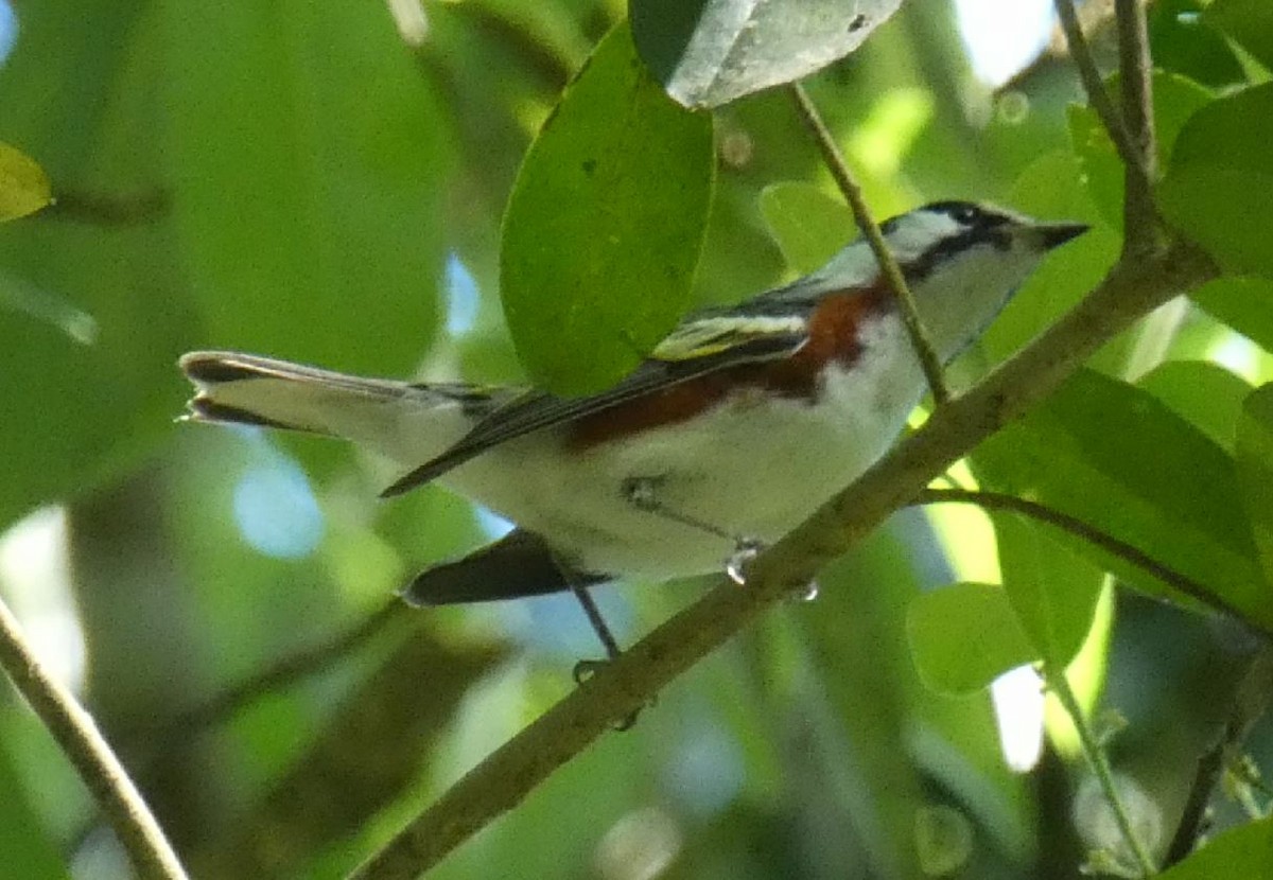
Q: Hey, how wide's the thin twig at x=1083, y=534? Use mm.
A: 2
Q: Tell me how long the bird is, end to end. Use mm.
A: 137
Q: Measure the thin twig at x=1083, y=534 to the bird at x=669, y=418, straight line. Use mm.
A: 114
